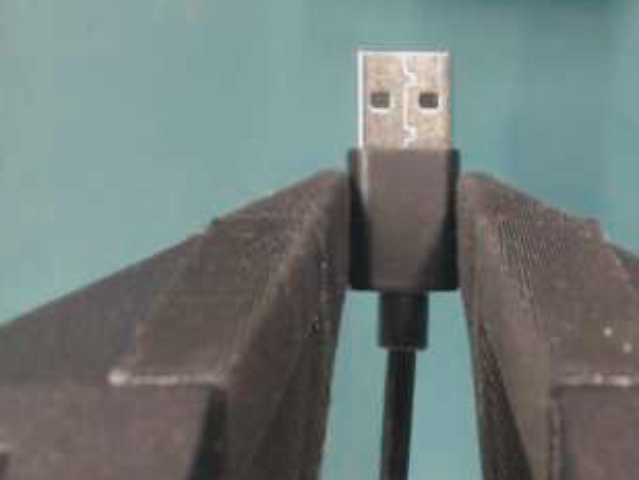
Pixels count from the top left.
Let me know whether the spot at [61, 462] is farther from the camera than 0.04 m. yep
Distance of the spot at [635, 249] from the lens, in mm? Roughly 200 mm from the viewpoint.
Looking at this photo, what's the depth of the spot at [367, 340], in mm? Roughly 200 mm.
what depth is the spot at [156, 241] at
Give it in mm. The camera is 198 mm from the spot at [156, 241].
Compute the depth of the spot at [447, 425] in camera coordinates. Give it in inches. The spot at [447, 425] sits about 7.9 in away.
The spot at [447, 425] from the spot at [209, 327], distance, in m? About 0.113 m, straight-line.
